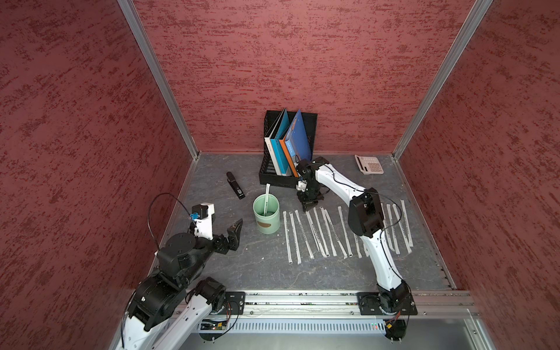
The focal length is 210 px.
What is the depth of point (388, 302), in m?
0.66
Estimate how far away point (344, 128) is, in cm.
112.0
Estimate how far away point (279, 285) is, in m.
0.80
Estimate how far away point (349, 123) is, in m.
1.09
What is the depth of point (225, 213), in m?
0.99
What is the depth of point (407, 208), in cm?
100.3
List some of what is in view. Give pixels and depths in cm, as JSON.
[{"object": "green cup", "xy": [267, 224], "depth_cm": 85.5}, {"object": "eleventh wrapped straw", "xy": [388, 207], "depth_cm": 100.7}, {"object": "fourteenth wrapped straw", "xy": [294, 235], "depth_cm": 91.8}, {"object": "twelfth wrapped straw", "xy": [402, 206], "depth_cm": 101.3}, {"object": "thirteenth wrapped straw", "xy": [309, 246], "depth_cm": 88.9}, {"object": "fifteenth wrapped straw", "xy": [285, 216], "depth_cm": 97.5}]
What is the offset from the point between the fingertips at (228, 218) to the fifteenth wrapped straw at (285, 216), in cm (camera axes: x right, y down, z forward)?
17.3, 6.2, 32.9
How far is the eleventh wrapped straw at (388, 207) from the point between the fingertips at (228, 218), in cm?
75.7
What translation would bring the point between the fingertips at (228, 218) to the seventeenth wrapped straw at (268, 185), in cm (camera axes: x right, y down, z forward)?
10.5, -8.8, 20.8
